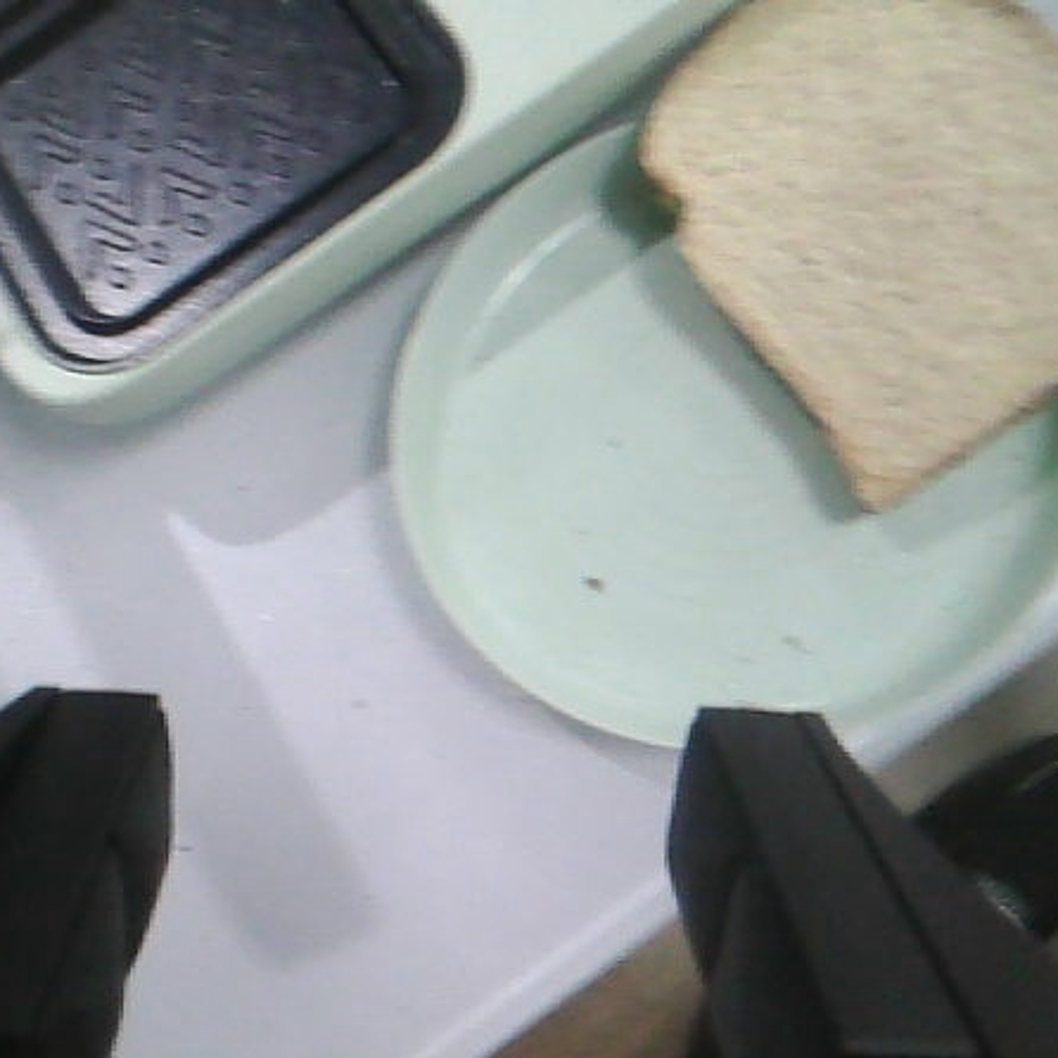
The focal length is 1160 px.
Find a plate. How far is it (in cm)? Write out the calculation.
Pixel: (634, 520)
Edges: (419, 323), (999, 637)
Span in the image = √((999 - 419)² + (637 - 323)²) = 660 px
Physical span ≈ 17.5 cm
Distance from the camera = focal length × physical span / span in the image = 1160 × 17.5 / 660 = 30.8 cm
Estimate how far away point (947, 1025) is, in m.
0.07
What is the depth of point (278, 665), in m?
0.34
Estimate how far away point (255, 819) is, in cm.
33.4
